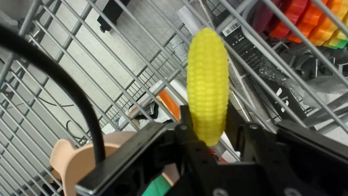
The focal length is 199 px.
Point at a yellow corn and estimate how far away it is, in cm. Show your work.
Pixel: (208, 81)
Opposite edges: (186, 88), (229, 85)
Size in the image = √((229 - 186)² + (88 - 85)²) = 43 px
Actual size ≈ 3.2 cm
Distance = focal length · actual size / size in the image = 199 · 3.2 / 43 = 14.8 cm
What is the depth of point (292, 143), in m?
0.114
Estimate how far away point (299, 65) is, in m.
0.530
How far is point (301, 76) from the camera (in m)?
0.551
